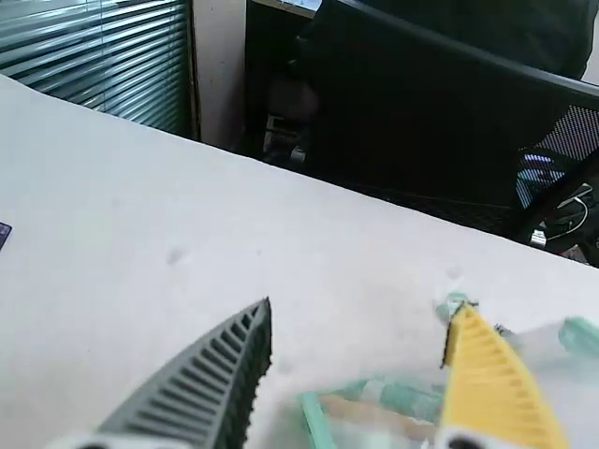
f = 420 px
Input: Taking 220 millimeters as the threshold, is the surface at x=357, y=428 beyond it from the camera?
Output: Yes
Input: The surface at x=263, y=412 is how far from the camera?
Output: It's roughly 28.3 centimeters from the lens.
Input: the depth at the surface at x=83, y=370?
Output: It's about 27.8 centimeters away.
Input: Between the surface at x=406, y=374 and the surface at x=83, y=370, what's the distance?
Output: About 23.2 centimeters, straight-line.
